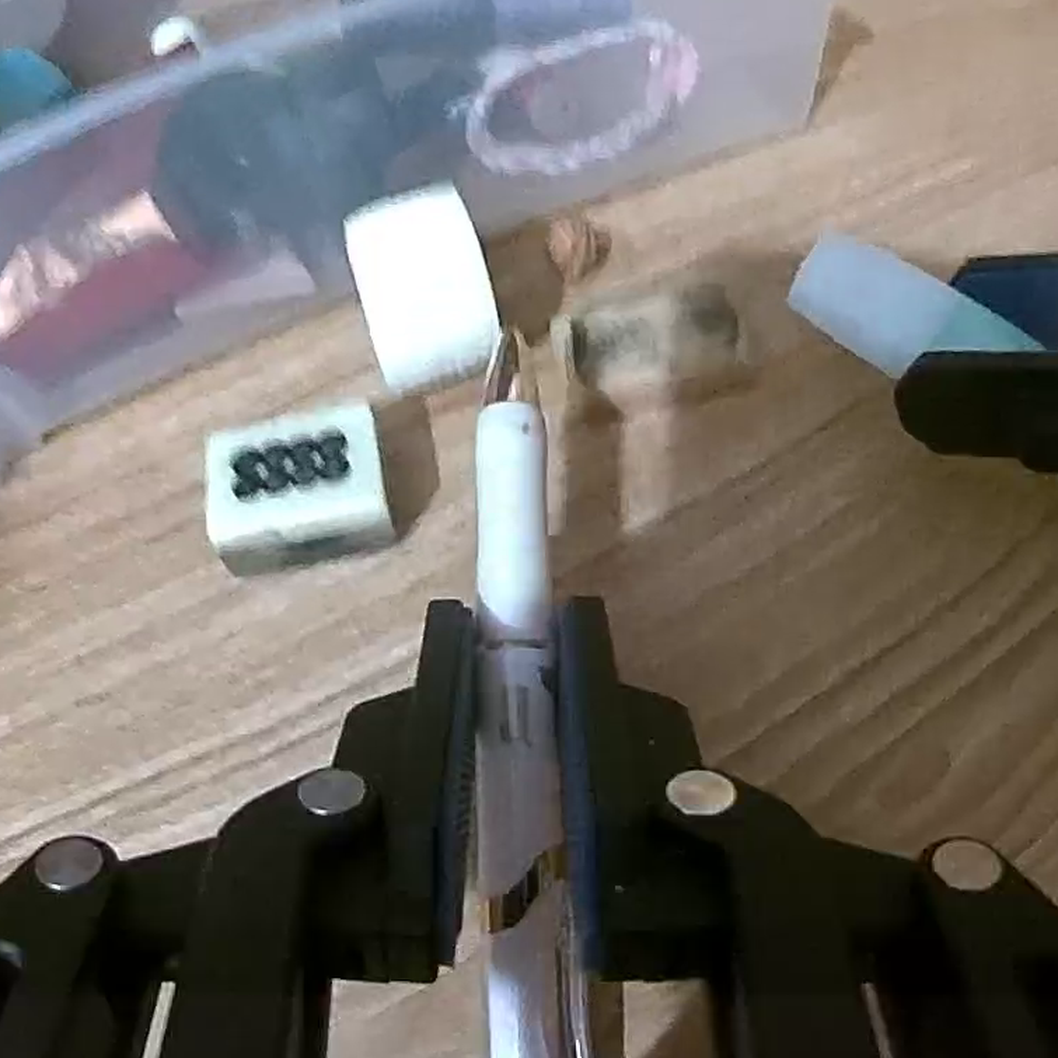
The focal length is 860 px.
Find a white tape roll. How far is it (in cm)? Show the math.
Position in the image: (421, 303)
Edge pixels: (360, 308), (490, 274)
Apparent size = sqrt((490 - 360)^2 + (308 - 274)^2) = 134 px
Actual size ≈ 2.6 cm
Depth = focal length * actual size / apparent size = 860 * 2.6 / 134 = 16.7 cm
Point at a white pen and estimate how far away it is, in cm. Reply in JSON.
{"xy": [512, 514], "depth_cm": 12.6}
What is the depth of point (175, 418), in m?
0.187
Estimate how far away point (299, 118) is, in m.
0.161
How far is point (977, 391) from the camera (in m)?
0.123
